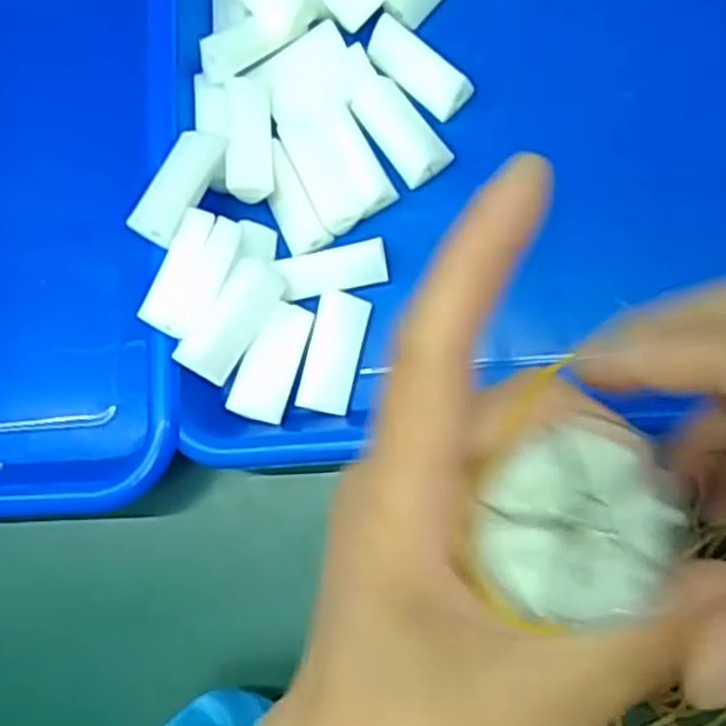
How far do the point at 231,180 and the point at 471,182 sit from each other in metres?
0.10

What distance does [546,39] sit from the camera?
31.9 centimetres

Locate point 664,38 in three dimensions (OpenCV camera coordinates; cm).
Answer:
(11.8, -12.7, 30.2)

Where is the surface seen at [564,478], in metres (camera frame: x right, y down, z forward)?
(0.038, 0.022, 0.149)

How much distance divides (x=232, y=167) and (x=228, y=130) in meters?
0.01

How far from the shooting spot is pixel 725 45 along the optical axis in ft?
0.95

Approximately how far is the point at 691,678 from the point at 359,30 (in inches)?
10.59

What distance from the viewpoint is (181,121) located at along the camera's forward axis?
1.023 feet

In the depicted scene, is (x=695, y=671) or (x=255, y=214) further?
(x=255, y=214)

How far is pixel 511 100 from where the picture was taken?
31.7cm

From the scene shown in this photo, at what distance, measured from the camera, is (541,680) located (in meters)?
0.16

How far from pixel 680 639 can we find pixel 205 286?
0.638ft

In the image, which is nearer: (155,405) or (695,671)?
(695,671)

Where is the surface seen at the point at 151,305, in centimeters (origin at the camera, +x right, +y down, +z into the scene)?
(-7.5, -2.0, 27.9)

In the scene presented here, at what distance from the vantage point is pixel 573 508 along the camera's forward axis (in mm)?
147

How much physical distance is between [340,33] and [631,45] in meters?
0.12

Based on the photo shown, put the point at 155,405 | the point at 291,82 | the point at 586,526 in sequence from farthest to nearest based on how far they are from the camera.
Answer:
the point at 291,82 → the point at 155,405 → the point at 586,526

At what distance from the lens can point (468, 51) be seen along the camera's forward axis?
1.060 feet

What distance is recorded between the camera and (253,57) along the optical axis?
31.3 cm

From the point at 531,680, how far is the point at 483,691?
0.01 m

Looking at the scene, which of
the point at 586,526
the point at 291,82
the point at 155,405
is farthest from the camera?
the point at 291,82

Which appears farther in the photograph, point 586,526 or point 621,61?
point 621,61

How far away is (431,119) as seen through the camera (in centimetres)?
31.6
